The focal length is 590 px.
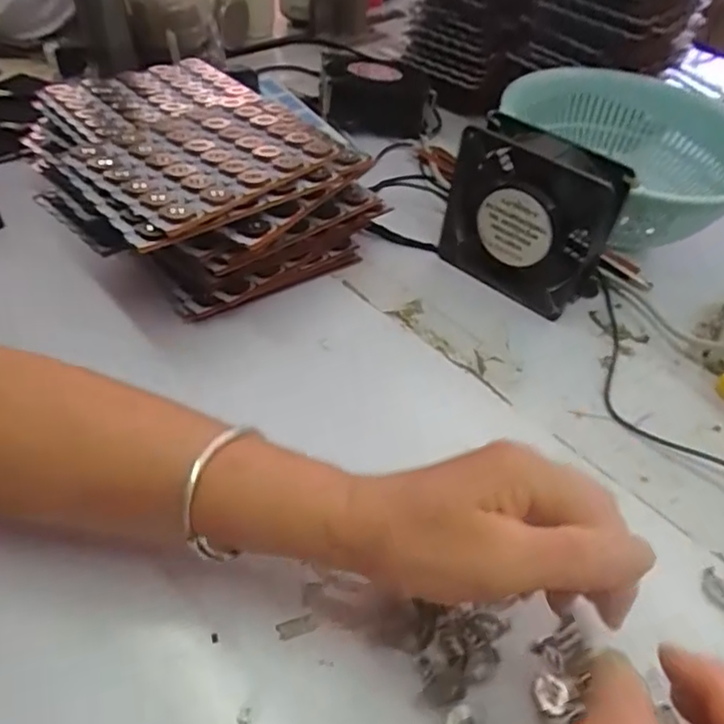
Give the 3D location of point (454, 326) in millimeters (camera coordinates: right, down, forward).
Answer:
(70, -27, 447)

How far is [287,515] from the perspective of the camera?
0.767 ft

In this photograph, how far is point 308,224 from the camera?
0.425m

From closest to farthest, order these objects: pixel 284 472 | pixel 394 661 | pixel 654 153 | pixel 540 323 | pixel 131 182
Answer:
1. pixel 284 472
2. pixel 394 661
3. pixel 131 182
4. pixel 540 323
5. pixel 654 153

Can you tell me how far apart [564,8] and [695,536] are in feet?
1.660

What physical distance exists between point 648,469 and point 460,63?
497 mm

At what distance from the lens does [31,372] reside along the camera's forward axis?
0.255 meters

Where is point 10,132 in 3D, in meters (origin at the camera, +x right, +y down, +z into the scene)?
(-0.321, -0.210, 0.538)

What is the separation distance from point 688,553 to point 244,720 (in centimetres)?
25.3

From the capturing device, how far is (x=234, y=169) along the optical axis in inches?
15.20

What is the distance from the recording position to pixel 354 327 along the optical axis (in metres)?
0.442

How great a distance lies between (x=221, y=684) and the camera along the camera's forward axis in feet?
0.876

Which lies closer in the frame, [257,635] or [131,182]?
[257,635]

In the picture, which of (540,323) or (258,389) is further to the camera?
(540,323)

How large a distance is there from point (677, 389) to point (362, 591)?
0.272 metres

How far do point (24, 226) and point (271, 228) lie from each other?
0.783 ft

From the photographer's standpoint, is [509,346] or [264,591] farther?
[509,346]

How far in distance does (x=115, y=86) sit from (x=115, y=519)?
1.246ft

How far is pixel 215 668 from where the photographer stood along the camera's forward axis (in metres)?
0.271

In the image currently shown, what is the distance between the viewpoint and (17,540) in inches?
11.73

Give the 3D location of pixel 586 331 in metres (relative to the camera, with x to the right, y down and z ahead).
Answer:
(0.174, -0.024, 0.456)

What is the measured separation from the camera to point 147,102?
1.550 feet

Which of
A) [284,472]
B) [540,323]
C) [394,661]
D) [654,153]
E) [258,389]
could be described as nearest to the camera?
[284,472]
